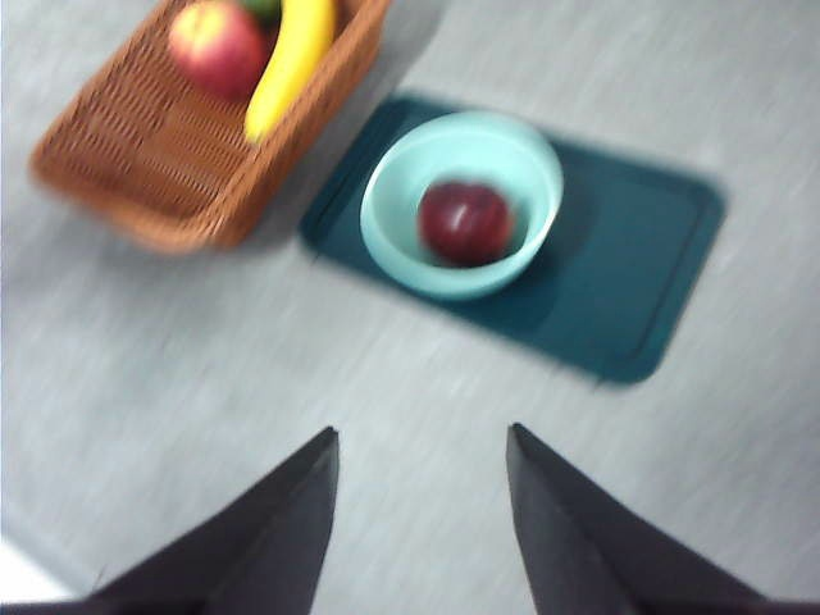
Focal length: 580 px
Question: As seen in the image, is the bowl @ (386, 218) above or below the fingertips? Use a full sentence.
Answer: In the image, the bowl @ (386, 218) is above the fingertips.

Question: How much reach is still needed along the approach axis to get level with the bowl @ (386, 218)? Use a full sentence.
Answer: The axial distance from the jaws to the bowl is 27.3 cm.

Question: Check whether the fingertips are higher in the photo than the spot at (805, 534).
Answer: Yes.

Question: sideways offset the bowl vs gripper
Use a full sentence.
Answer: The lateral move that lines the hand up with the bowl is 2.3 cm left.

